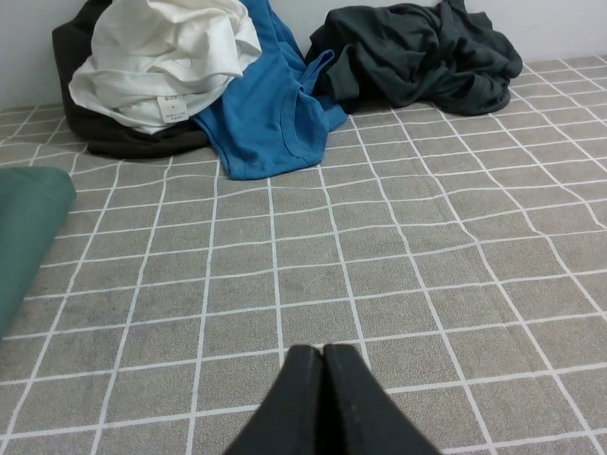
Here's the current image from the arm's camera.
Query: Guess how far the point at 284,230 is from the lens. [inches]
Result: Roughly 17.6 in.
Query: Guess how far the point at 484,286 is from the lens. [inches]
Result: Roughly 14.7 in.
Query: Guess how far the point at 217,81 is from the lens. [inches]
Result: Roughly 22.7 in.
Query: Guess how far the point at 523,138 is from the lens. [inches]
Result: Roughly 22.2 in.
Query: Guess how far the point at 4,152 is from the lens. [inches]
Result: Roughly 24.4 in.
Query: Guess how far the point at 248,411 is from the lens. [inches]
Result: Roughly 11.8 in.
